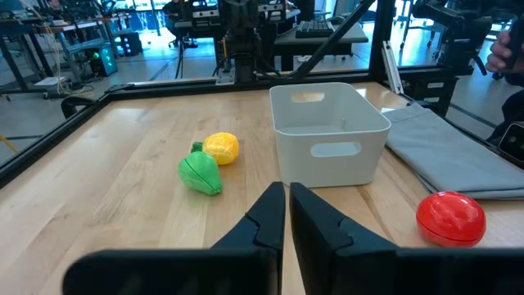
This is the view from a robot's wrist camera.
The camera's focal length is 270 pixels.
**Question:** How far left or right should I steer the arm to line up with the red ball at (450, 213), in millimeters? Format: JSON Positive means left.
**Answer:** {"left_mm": -159}

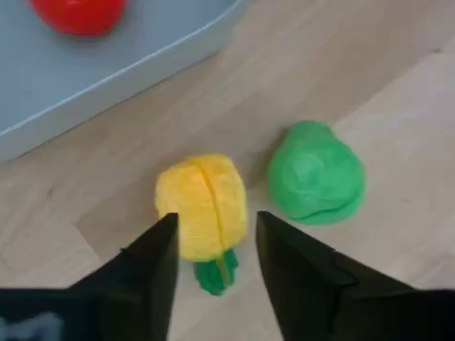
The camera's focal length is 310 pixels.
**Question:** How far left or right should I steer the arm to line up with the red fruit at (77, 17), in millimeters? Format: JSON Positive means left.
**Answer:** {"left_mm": 69}

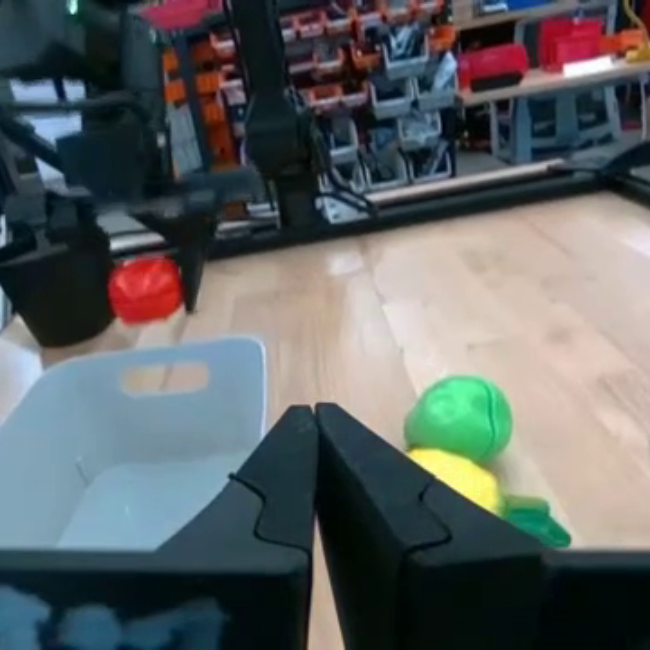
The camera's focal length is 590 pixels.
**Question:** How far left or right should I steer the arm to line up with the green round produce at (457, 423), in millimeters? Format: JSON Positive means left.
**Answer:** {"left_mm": -98}

